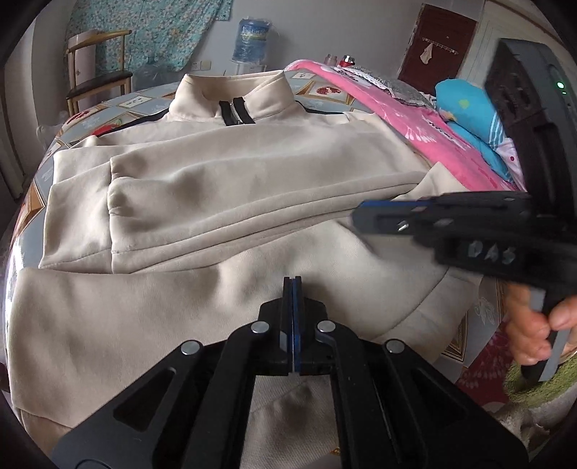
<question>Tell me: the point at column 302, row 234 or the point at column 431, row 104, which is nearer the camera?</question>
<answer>The point at column 302, row 234</answer>
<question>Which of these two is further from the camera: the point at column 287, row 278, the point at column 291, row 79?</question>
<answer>The point at column 291, row 79</answer>
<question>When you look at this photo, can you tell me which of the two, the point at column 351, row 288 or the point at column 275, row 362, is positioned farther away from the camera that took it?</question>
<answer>The point at column 351, row 288</answer>
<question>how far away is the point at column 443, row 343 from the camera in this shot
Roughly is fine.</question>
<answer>10 cm</answer>
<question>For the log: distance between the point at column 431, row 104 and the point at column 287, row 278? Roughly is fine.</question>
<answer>131 cm</answer>
